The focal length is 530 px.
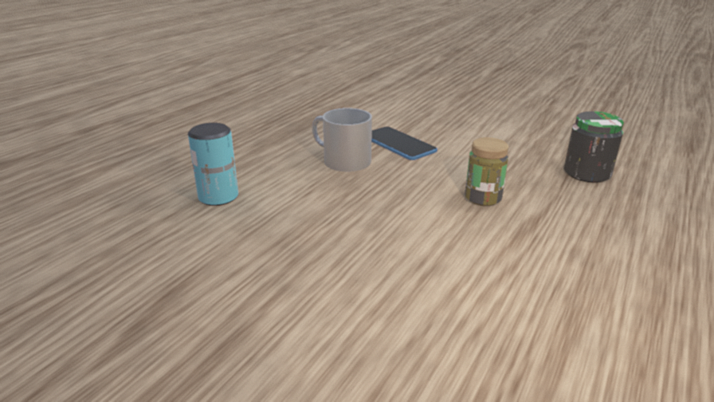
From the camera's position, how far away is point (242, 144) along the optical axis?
42.94 inches

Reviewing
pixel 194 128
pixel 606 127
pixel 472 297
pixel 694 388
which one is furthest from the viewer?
pixel 606 127

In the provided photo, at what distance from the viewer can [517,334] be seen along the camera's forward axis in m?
0.61

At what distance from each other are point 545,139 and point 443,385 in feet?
2.36

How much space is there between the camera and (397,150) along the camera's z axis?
1.05 meters

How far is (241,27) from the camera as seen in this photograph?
6.974 ft

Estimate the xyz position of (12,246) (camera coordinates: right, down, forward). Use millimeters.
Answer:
(-495, 65, 766)

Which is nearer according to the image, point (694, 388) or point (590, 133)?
point (694, 388)

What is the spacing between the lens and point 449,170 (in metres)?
0.99

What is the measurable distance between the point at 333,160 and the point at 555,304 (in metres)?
0.48

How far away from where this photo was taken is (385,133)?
44.24 inches

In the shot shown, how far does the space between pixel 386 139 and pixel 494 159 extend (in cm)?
31.3

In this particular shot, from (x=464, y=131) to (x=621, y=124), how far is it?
0.34 meters

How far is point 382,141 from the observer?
3.562 ft

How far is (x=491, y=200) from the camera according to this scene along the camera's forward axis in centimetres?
85.9

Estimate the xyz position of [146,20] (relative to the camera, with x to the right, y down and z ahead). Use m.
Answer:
(-0.890, -0.762, 2.252)

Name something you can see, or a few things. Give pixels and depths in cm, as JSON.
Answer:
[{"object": "jar", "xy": [594, 146], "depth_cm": 90.8}, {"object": "phone", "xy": [402, 143], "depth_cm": 107.5}, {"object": "mug", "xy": [345, 139], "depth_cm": 95.0}]

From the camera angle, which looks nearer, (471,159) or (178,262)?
(178,262)
